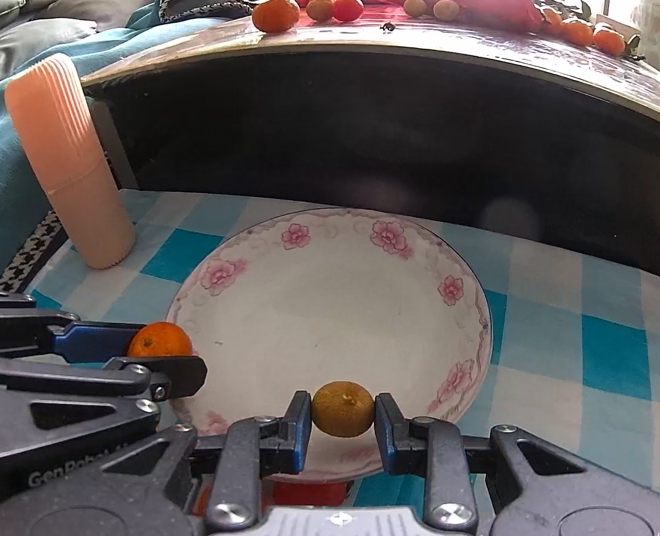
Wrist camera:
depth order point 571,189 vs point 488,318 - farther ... Point 571,189
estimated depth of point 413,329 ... 21.8 centimetres
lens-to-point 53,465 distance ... 5.9 centimetres
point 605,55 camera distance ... 31.5 centimetres
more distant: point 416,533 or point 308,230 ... Point 308,230
